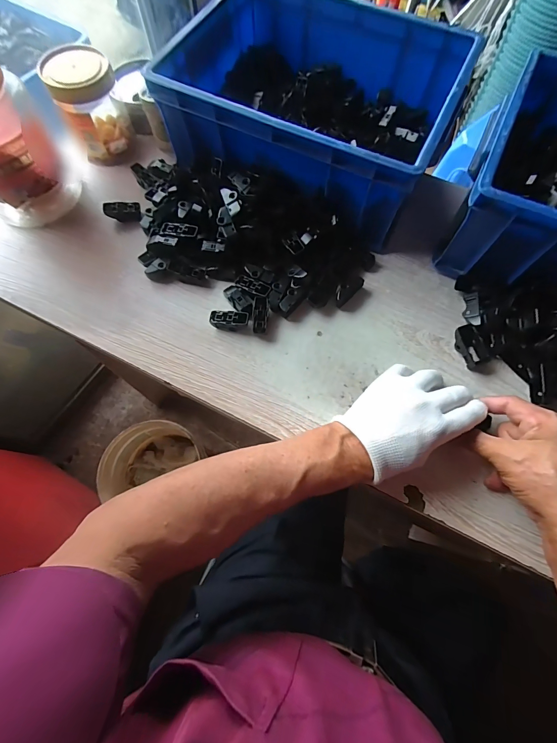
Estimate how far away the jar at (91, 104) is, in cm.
45.9
